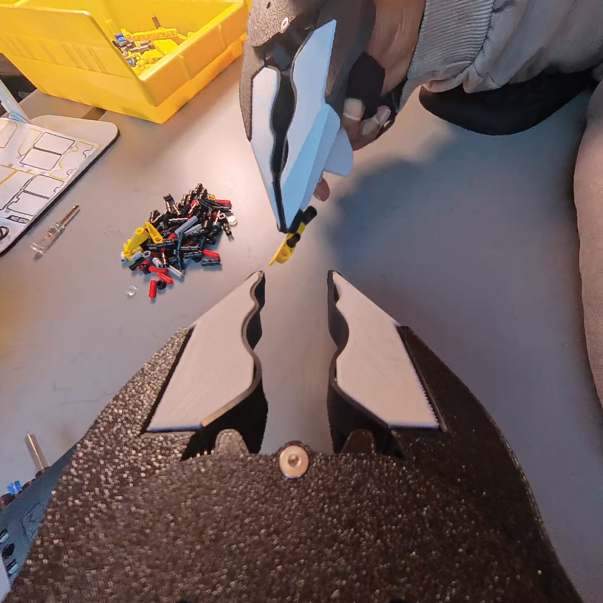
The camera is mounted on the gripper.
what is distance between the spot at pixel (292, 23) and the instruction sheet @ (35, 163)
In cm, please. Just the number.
34.1
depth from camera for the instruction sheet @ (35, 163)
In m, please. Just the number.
0.294
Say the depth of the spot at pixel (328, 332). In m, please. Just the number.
0.183
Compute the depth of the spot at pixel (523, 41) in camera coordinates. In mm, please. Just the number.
204
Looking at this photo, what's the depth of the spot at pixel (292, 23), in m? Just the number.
0.140
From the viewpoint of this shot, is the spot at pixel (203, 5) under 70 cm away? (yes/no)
yes
